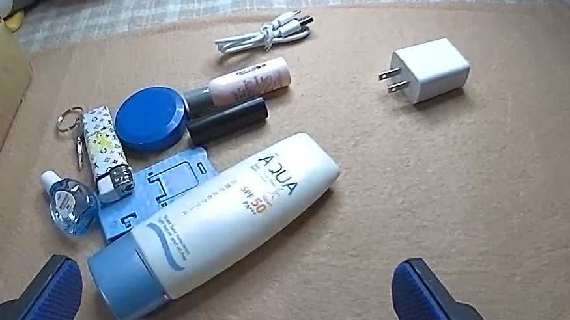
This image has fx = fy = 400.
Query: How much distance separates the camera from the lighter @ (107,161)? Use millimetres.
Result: Maybe 242 millimetres.
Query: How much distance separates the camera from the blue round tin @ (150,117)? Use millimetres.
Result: Maybe 263 millimetres.
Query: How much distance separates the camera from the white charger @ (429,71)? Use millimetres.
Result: Maybe 239 millimetres.
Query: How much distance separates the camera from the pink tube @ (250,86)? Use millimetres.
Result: Maybe 264 millimetres.
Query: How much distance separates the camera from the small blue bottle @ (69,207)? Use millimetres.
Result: Maybe 223 millimetres.
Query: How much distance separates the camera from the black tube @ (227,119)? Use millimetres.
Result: Maybe 254 millimetres.
